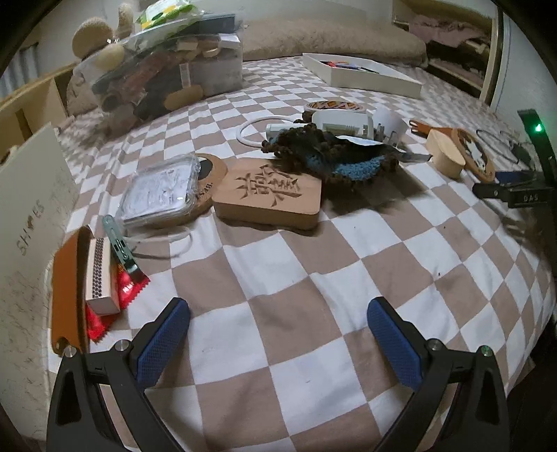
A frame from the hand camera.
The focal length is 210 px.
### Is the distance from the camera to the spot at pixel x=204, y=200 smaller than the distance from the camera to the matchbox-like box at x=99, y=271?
Nope

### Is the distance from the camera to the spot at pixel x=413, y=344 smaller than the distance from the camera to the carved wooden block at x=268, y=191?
Yep

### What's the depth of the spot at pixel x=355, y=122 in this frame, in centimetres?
16.6 centimetres

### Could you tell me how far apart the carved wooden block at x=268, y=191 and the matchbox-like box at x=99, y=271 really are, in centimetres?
12.8 centimetres

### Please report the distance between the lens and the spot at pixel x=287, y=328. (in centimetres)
10.4 centimetres

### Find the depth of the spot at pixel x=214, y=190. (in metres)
0.163 metres

